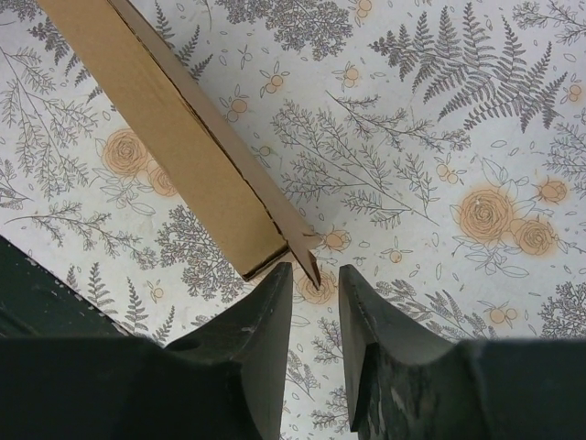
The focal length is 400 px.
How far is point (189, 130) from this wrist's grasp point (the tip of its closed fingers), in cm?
8.7

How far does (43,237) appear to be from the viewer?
33.0cm

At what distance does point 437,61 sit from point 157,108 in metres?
0.23

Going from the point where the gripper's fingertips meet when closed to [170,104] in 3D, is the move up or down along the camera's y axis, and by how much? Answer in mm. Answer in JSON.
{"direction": "up", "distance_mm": 72}

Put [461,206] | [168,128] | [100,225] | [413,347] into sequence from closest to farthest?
[413,347] < [168,128] < [461,206] < [100,225]

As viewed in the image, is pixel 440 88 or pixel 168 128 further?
pixel 440 88

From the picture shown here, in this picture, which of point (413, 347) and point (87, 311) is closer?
point (413, 347)

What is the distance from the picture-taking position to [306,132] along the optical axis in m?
0.32

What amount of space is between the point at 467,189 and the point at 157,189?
247 mm

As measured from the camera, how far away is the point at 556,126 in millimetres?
300

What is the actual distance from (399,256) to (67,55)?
1.052ft

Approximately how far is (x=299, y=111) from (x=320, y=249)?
4.41 inches

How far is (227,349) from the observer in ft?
0.23

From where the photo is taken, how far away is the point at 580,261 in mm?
289

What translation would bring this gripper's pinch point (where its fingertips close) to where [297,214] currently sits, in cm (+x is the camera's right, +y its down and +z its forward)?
(-0.5, -2.5, 15.2)

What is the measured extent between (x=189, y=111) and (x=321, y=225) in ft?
0.51

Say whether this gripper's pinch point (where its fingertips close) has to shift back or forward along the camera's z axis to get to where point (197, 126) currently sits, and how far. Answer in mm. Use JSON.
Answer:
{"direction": "forward", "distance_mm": 31}

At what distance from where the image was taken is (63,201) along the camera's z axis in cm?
33.1

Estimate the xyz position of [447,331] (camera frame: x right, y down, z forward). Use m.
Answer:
(0.118, 0.085, 0.295)

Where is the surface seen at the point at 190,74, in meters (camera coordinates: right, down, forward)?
(-0.083, -0.119, 0.330)

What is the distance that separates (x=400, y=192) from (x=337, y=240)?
2.45 inches

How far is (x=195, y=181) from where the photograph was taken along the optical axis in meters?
0.18

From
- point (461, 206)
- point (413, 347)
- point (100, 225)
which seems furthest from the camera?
point (100, 225)

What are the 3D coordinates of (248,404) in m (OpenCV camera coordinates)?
(-0.007, 0.029, 0.063)

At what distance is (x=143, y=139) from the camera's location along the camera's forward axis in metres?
0.19

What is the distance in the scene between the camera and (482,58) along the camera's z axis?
0.31m

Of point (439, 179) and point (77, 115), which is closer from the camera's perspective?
point (439, 179)
